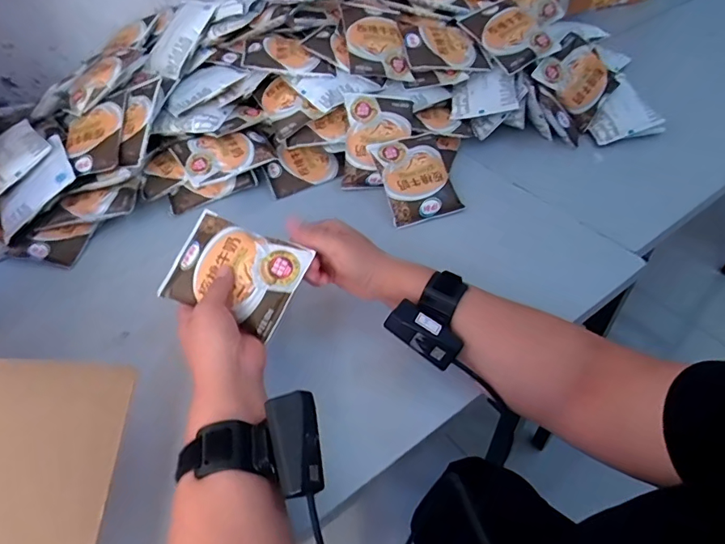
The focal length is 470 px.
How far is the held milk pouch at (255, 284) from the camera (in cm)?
46.5
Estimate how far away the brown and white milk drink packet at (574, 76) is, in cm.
71.5
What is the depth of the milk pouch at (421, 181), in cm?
64.8
